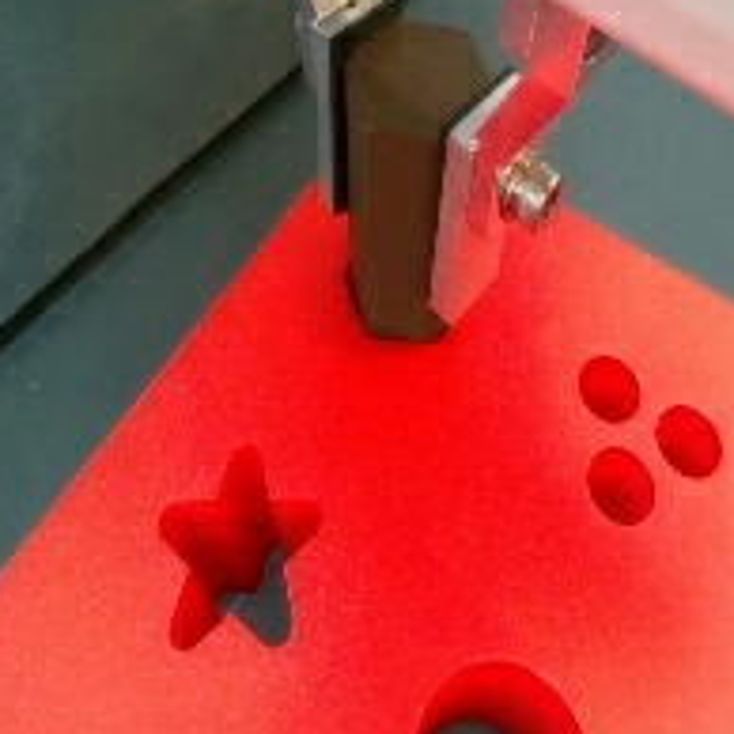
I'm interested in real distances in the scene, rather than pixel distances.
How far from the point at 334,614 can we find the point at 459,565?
1.12 inches

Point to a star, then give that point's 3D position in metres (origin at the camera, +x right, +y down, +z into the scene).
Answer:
(232, 542), at (-0.034, 0.034, 0.152)

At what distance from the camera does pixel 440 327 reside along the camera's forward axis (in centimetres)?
15.3

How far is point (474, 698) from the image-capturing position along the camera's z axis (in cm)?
13.8

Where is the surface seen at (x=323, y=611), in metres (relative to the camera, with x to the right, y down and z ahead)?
(-0.009, 0.039, 0.128)

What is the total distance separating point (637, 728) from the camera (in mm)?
117

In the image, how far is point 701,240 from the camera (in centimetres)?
23.5

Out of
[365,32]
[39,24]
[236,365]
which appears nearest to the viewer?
[365,32]

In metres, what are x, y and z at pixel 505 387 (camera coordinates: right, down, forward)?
(0.035, 0.004, 0.151)

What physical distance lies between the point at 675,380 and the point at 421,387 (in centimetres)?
6.5

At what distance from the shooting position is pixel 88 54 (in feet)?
0.765

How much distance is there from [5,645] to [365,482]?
0.083 metres

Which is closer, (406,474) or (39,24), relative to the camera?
(406,474)

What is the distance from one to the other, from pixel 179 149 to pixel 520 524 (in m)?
0.195

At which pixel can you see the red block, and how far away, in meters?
(346, 618), 0.128 meters

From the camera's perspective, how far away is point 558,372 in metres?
0.152

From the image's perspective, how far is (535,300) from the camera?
0.162 m

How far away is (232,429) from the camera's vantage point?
0.149 m

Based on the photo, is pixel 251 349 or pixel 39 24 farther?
pixel 39 24
